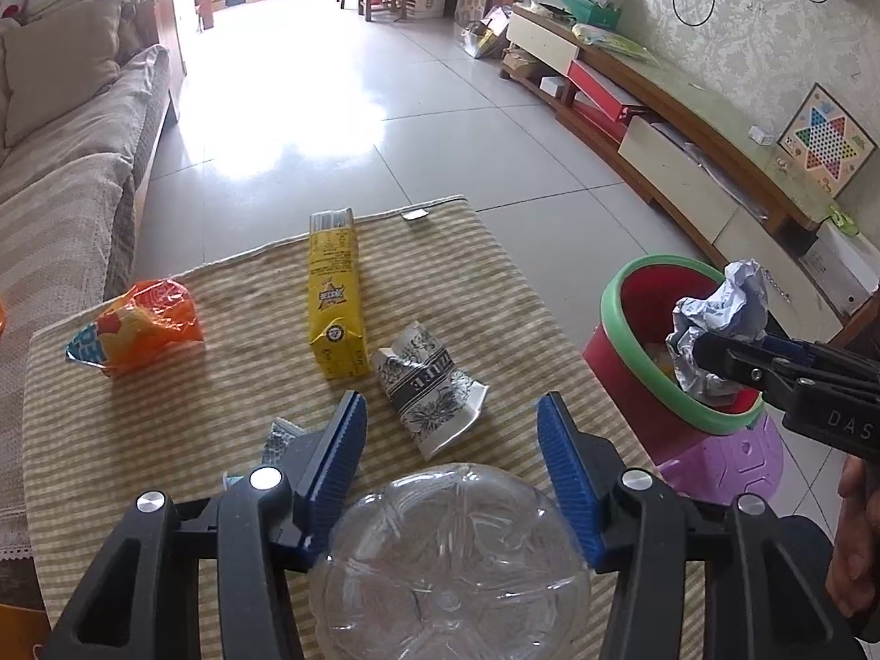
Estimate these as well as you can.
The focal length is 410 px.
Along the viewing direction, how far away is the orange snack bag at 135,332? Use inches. 9.8 in
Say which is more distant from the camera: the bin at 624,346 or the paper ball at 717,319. the bin
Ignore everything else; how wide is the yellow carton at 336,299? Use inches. 1.5 in
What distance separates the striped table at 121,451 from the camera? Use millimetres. 232 mm
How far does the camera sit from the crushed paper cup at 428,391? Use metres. 0.265 m
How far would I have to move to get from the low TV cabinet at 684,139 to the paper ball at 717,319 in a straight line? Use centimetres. 124.2 cm
